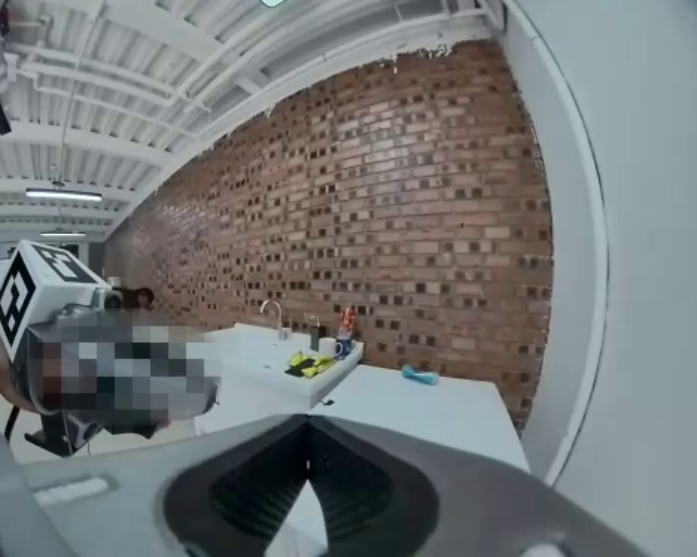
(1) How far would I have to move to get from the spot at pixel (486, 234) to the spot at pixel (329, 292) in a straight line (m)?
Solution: 0.82m
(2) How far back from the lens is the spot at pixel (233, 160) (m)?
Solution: 1.60m
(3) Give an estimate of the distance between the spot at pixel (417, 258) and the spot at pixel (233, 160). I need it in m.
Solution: 1.63m
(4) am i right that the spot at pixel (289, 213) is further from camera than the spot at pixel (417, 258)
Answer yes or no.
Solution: yes
